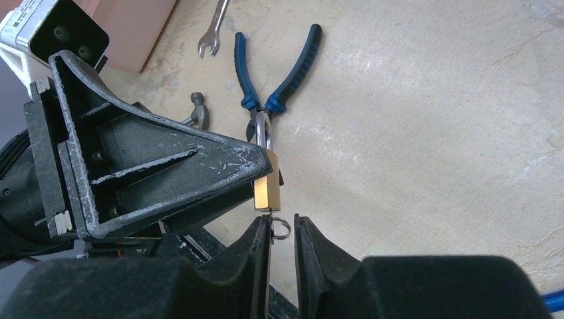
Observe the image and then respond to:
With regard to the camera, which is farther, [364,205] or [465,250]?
[364,205]

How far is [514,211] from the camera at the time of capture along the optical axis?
23.7 cm

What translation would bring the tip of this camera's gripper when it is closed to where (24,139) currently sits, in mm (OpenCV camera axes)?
(-141, -39, 7)

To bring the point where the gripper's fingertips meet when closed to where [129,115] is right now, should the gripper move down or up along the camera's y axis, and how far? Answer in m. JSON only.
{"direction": "up", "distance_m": 0.051}

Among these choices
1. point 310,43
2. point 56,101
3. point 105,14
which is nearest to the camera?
point 56,101

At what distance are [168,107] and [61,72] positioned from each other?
11.77 inches

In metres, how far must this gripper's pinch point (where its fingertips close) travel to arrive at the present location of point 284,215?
0.18

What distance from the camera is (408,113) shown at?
0.28 metres

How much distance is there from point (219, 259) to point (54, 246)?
14.8 cm

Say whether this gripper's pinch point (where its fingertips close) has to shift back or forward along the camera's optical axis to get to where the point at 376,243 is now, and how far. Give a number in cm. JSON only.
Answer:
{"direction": "forward", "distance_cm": 13.4}

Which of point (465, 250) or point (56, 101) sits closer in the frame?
point (56, 101)

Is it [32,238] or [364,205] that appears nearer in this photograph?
[32,238]

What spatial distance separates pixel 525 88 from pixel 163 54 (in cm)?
46.3

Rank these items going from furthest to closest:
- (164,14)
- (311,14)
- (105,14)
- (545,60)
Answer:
(164,14) → (105,14) → (311,14) → (545,60)

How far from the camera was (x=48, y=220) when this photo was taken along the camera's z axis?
0.404 ft

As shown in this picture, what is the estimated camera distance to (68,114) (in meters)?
0.14

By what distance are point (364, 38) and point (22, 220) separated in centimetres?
32.0

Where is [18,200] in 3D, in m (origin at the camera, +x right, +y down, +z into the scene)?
(-0.137, 0.019, 0.146)

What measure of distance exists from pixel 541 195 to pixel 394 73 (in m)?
0.16

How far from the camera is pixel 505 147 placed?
24.4 cm

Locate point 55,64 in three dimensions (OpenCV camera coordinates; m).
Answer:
(-0.118, -0.050, 0.145)

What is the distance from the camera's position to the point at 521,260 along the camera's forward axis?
23.1cm

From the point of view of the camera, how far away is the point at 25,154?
153 millimetres

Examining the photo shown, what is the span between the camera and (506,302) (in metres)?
0.03

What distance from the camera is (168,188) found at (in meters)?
0.14

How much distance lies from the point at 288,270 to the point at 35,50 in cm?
28.2

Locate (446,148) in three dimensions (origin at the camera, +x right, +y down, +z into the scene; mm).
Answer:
(146, -14, 264)
